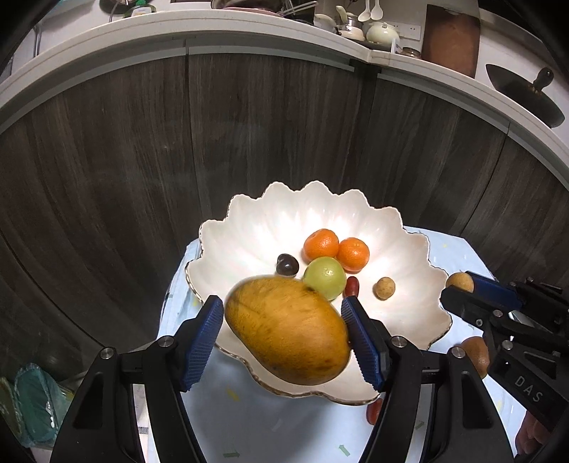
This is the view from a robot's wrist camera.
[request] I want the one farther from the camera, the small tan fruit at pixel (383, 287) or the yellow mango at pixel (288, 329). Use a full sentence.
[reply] Looking at the small tan fruit at pixel (383, 287) and the yellow mango at pixel (288, 329), the one further back is the small tan fruit.
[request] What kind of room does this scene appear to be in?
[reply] It appears to be a kitchen, with a curved counter holding cookware.
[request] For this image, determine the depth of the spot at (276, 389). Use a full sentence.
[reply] The spot at (276, 389) sits 0.118m from the camera.
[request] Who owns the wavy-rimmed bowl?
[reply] Can't tell from the photo
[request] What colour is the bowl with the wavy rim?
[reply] White or cream
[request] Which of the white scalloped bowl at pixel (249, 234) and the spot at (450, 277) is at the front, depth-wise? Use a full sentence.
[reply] Of the white scalloped bowl at pixel (249, 234) and the spot at (450, 277), nearest the camera position is the spot at (450, 277).
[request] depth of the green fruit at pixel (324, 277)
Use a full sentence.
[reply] From where the picture was taken, the green fruit at pixel (324, 277) is about 0.218m away.
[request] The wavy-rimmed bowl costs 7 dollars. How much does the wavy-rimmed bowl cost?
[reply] The bowl costs 7 dollars.
